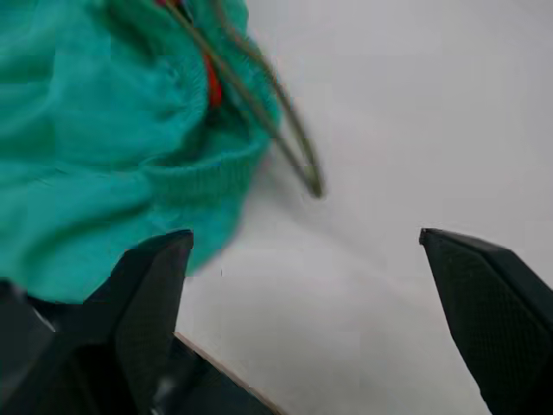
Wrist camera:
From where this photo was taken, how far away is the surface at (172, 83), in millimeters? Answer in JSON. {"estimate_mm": 203}
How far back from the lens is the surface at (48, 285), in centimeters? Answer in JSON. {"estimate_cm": 16.7}
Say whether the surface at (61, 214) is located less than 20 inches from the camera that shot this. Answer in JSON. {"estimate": true}
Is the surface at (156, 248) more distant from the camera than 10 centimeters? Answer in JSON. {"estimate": false}
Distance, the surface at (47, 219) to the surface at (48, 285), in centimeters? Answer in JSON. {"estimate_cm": 3.3}
